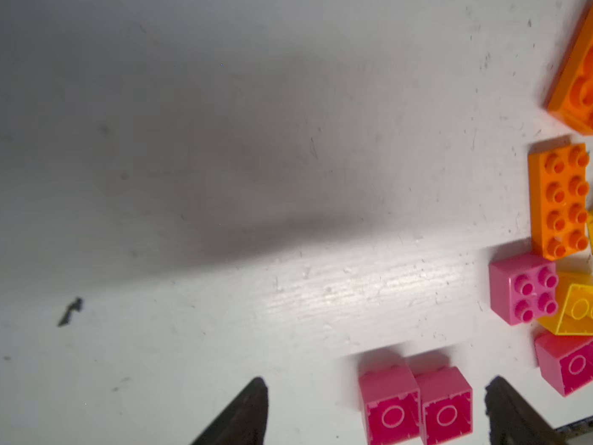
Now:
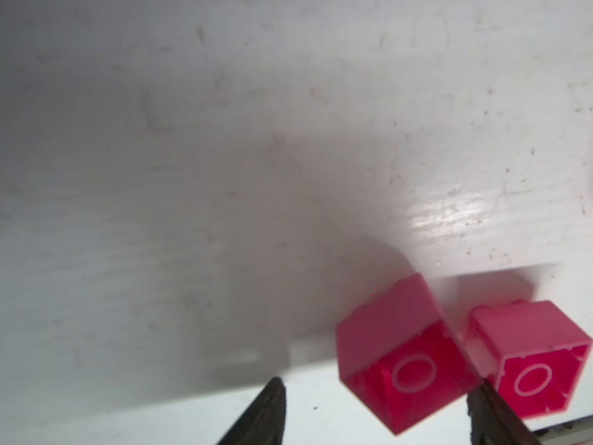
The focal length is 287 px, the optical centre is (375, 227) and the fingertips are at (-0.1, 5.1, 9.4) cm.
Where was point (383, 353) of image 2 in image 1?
[378, 401]
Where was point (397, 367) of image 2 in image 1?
[385, 412]
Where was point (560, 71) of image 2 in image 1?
[454, 249]
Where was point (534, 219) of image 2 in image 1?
[455, 315]
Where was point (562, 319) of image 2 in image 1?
[460, 377]
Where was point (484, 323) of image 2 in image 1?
[421, 384]
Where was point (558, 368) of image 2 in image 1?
[460, 406]
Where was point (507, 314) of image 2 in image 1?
[434, 377]
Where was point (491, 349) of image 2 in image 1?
[421, 400]
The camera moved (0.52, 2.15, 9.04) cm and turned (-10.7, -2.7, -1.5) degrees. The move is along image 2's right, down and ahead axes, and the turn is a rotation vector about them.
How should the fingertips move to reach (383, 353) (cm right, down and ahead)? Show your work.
Match in image 1: (378, 401)
Lens distortion: small, but non-square pixels can throw off triangulation
Depth ≈ 7.6 cm
Right of the camera ≈ 0.2 cm
Down from the camera ≈ 3.1 cm
Offset = (right, down, depth) − fingertips = (0.2, 3.1, 7.6) − (-0.1, 5.1, 9.4) = (0.3, -2.0, -1.8) cm
Between the fingers? no
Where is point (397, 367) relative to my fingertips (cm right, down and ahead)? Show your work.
Match in image 1: (385, 412)
Lens distortion: small, but non-square pixels can throw off triangulation
Depth ≈ 8.0 cm
Right of the camera ≈ 0.6 cm
Down from the camera ≈ 3.7 cm
Offset = (right, down, depth) − fingertips = (0.6, 3.7, 8.0) − (-0.1, 5.1, 9.4) = (0.7, -1.4, -1.4) cm
Between the fingers? no
